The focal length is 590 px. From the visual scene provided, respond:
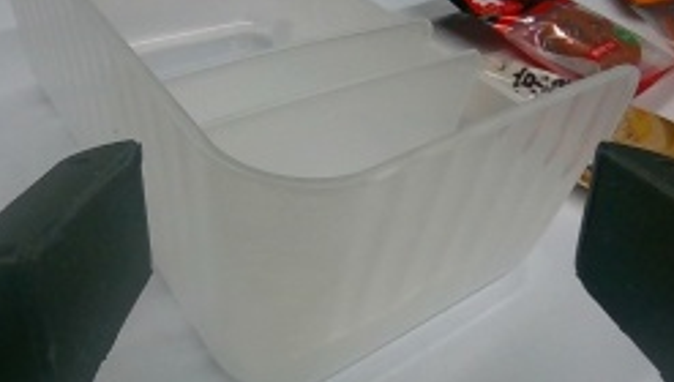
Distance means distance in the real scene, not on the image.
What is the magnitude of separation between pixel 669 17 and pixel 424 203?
372 millimetres

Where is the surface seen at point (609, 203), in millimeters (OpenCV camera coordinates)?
(44, 2, 96)

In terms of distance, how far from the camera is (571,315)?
21.4 centimetres

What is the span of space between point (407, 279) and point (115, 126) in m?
0.092

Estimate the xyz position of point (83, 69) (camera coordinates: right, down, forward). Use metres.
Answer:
(-0.077, -0.037, 0.177)

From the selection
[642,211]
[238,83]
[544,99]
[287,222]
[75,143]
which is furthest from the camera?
[75,143]

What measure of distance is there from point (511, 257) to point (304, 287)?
0.333 feet

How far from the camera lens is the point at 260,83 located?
0.650 ft

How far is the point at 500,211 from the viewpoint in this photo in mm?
169

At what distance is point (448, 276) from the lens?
0.589 ft

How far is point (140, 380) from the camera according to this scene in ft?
0.568

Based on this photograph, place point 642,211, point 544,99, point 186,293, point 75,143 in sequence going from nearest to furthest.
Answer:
point 642,211
point 544,99
point 186,293
point 75,143

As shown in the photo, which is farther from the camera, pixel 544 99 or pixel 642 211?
pixel 544 99

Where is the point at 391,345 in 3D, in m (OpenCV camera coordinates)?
(0.018, 0.050, 0.194)

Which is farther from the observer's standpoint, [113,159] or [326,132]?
[326,132]

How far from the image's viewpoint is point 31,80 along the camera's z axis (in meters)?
0.284

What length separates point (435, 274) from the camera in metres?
0.170

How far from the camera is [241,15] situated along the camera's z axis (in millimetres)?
342

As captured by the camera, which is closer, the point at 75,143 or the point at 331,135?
the point at 331,135

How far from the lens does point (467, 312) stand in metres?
0.208

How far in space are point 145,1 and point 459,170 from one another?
23.6 centimetres

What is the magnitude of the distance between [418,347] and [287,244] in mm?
94

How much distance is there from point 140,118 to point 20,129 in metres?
0.150
